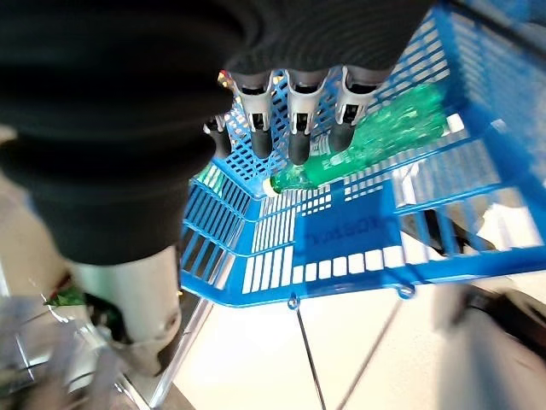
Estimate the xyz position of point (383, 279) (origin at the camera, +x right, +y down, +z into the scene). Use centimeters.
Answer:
(10.7, 5.3, 23.3)

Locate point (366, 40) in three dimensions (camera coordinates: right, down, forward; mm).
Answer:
(29, -48, 73)

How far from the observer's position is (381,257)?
0.254 m

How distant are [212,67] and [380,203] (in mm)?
270

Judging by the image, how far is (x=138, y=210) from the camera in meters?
0.082

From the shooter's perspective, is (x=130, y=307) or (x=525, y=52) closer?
(x=130, y=307)

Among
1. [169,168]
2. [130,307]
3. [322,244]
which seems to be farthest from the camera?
[322,244]

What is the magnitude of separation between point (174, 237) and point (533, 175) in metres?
0.258

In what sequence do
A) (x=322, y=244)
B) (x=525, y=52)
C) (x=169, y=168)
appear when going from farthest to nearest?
(x=322, y=244)
(x=525, y=52)
(x=169, y=168)

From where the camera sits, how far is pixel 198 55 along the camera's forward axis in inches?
2.22

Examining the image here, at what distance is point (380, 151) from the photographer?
29.2 centimetres

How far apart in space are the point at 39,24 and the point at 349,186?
0.329m

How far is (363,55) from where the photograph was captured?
0.080 m

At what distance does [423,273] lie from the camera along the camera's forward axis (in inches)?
8.45

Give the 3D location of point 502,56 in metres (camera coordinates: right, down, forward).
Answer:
(0.159, -0.106, 0.174)

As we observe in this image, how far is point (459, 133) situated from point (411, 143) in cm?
4.5

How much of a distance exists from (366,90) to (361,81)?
0.019 meters

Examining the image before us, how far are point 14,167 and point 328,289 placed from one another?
0.253 meters

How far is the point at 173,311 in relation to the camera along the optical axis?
0.120 metres

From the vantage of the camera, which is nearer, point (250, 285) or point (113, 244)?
point (113, 244)

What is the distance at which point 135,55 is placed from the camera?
0.048 meters

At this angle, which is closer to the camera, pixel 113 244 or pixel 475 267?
pixel 113 244

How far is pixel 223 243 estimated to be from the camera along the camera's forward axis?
421 millimetres
